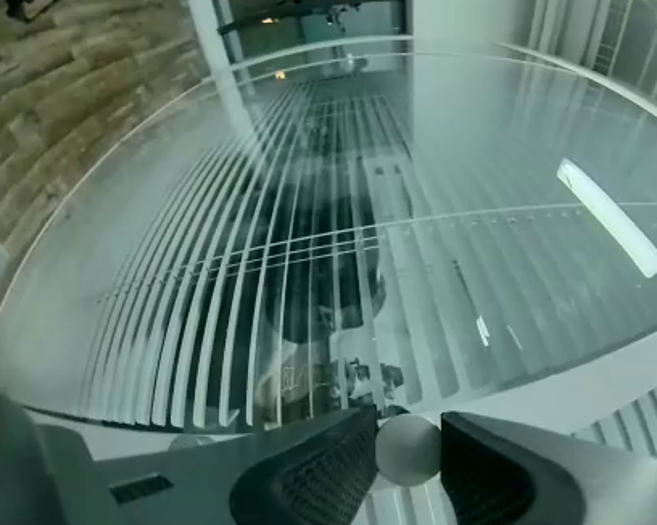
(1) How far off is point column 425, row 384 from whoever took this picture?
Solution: approx. 0.128 meters
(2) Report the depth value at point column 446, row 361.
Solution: approx. 0.132 meters
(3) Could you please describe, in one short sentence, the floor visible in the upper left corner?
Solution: The floor there has a brown, wood-look plank surface.
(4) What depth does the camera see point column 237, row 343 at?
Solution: approx. 0.188 meters
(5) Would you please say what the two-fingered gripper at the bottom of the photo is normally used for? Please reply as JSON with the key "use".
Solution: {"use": "grasping and holding objects"}
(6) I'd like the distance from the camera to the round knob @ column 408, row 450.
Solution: approx. 0.084 meters
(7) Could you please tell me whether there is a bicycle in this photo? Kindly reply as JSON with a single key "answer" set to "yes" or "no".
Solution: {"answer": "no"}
